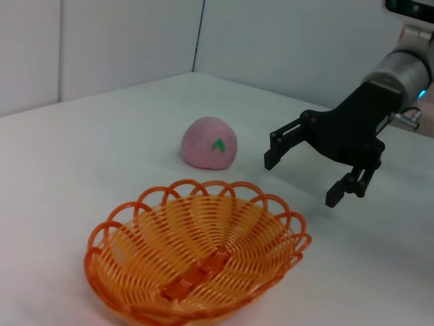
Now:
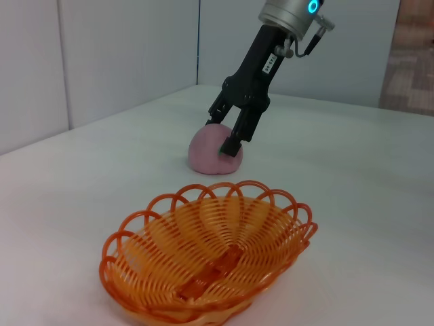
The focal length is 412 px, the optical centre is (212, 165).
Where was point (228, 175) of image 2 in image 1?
[220, 171]
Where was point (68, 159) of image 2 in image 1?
[55, 134]
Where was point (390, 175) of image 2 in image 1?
[379, 190]
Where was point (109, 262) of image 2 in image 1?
[94, 254]
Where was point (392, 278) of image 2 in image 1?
[377, 298]
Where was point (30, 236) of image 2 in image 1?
[10, 213]
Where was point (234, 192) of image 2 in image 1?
[228, 192]
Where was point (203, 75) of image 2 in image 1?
[200, 63]
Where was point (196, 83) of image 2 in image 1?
[193, 70]
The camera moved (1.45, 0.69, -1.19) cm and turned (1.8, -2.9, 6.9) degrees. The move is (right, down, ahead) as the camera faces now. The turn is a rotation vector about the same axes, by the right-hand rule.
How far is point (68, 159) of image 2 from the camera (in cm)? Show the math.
Match in image 1: (55, 134)
Lens distortion: small
Without the rotation = (55, 134) rotated by (-1.8, 2.9, -6.9) degrees = (77, 165)
Disparity in x = 77 - 68 = 9 px, too small to triangulate
Estimated depth ≈ 49.7 cm
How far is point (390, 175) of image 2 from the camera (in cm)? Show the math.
Match in image 1: (379, 190)
Lens distortion: small
Without the rotation = (379, 190) rotated by (-1.8, 2.9, -6.9) degrees = (407, 182)
Disparity in x = 407 - 390 = 17 px
Pixels from centre = 407 - 212 = 195 px
Depth = (focal length * move right - pixels from centre * move ahead) / disparity = (412 * 1.45 - 195 * (-1.19)) / 17 = (597.4 - (-232.05)) / 17 = 829.45 / 17 = 48.8 cm
